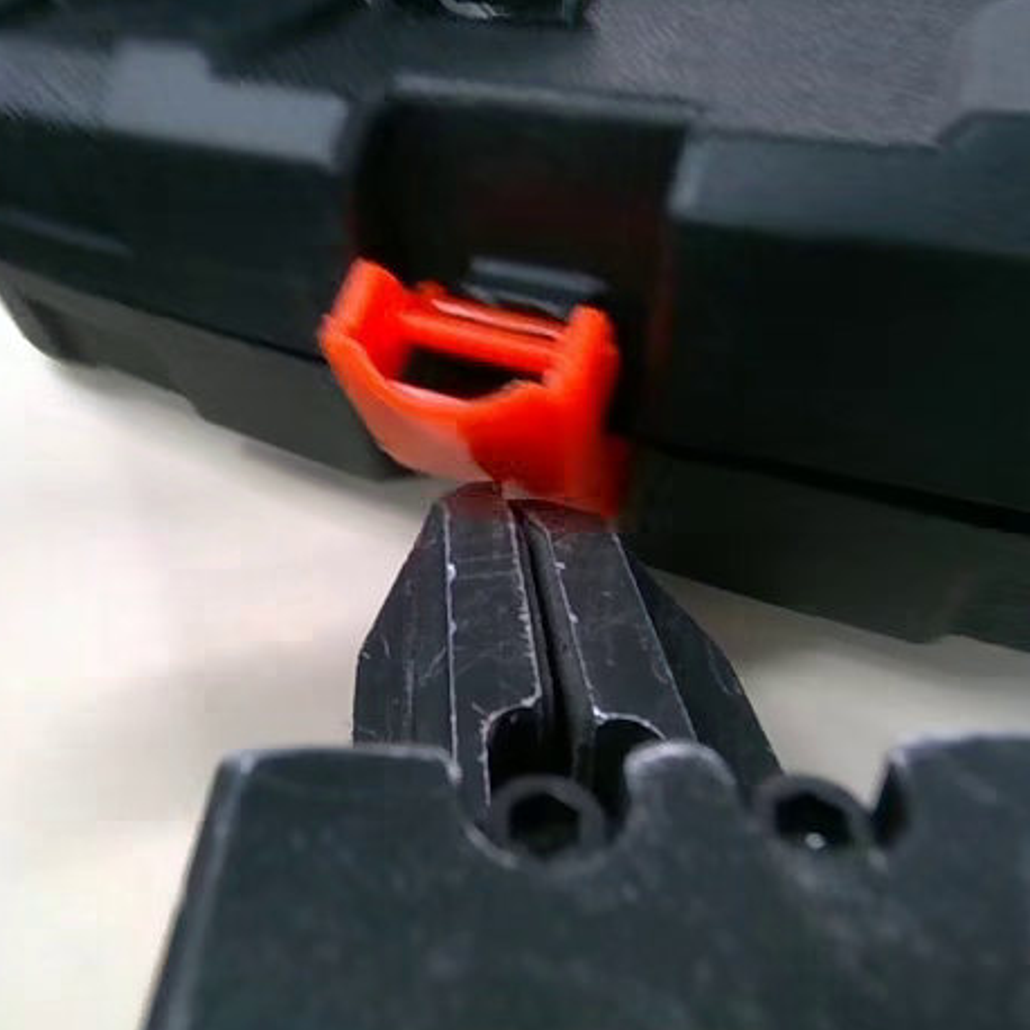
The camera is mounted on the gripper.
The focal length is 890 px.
Query: Distance of the small orange latch at [518, 419] from the lens? Roughly is fine. Tell me briefly.
Result: Depth: 8 cm.
Query: Teleop here, how wide is the small orange latch at [518, 419] so I can set the jaws? Roughly is fine. Answer in a sentence.
Result: I'd say 2 cm.
